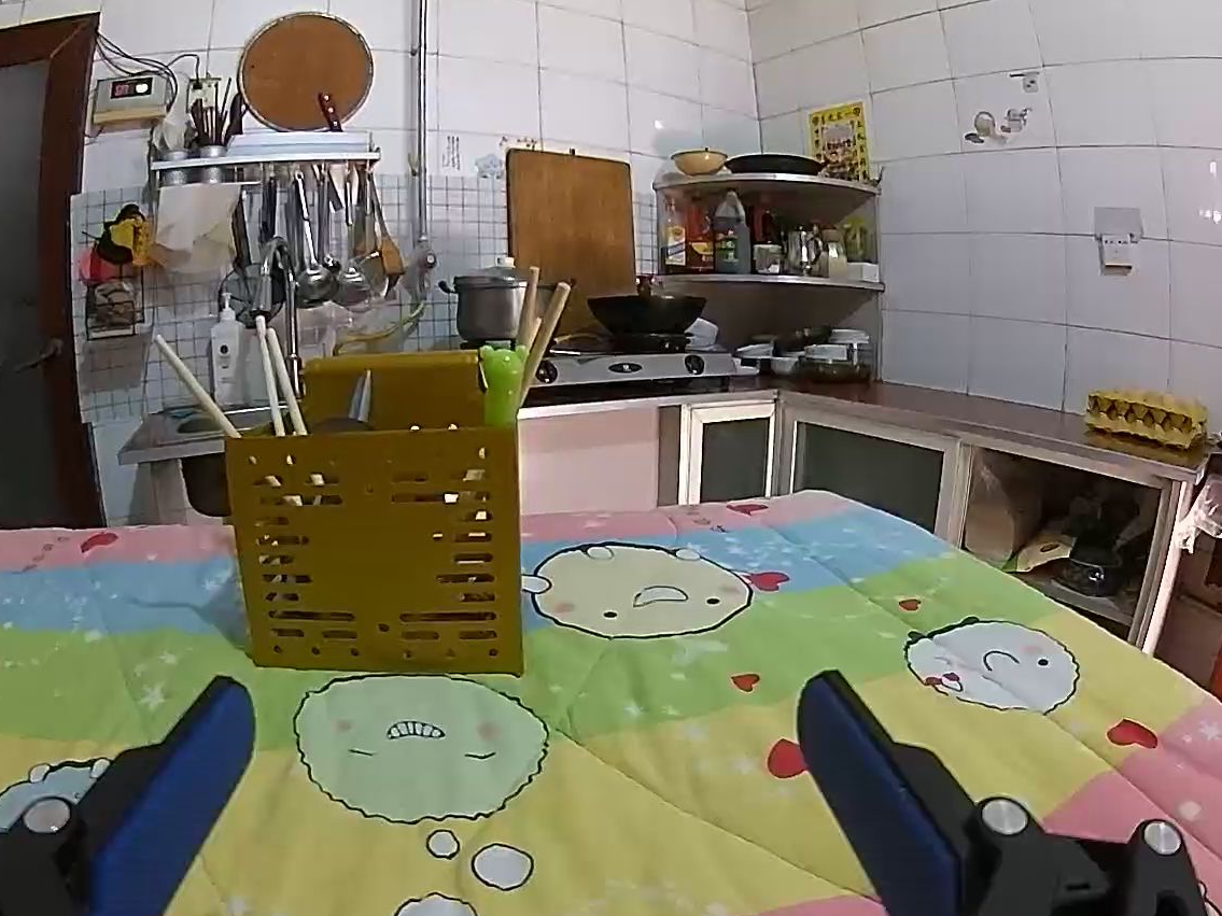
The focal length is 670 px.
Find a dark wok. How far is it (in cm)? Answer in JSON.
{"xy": [618, 312], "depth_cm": 165.1}
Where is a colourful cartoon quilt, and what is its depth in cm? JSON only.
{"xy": [564, 915], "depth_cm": 17.9}
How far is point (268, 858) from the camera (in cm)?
20.0
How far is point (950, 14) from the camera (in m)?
1.328
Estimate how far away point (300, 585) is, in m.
0.333
